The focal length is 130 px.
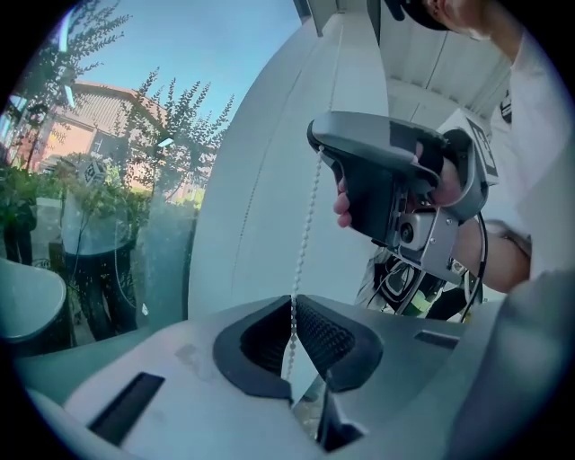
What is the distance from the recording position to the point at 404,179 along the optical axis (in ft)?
0.27

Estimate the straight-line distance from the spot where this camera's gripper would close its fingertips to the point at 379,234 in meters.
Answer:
0.09

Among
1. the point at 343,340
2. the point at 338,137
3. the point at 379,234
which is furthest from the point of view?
the point at 379,234

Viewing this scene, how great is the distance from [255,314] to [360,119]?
0.456 feet

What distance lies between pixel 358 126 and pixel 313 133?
0.03 metres

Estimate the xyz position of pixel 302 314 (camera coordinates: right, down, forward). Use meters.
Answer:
(0.010, 0.064, 0.091)

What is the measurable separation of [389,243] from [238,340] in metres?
0.14

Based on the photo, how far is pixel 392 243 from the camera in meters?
0.11

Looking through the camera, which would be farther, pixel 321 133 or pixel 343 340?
pixel 321 133

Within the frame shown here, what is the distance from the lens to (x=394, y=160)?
0.07 m

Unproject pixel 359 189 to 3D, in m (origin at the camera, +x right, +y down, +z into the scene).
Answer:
(0.061, -0.035, 0.106)

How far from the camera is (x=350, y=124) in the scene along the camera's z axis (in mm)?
71

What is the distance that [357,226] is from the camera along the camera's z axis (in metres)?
0.12

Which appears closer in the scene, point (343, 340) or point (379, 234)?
point (343, 340)

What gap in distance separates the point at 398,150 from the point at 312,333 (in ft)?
0.44

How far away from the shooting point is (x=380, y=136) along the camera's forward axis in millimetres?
65

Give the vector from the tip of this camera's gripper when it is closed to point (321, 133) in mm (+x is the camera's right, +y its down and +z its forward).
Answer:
(14, -120, -30)

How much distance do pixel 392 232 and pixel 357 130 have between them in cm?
9.1

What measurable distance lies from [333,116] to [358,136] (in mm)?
23

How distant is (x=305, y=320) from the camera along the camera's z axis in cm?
8.8

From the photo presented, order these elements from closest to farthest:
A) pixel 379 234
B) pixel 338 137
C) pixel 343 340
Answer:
1. pixel 343 340
2. pixel 338 137
3. pixel 379 234

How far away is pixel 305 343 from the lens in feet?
0.30

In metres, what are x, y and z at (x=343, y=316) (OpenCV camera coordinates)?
(0.031, 0.049, 0.065)

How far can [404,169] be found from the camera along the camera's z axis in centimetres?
7.0
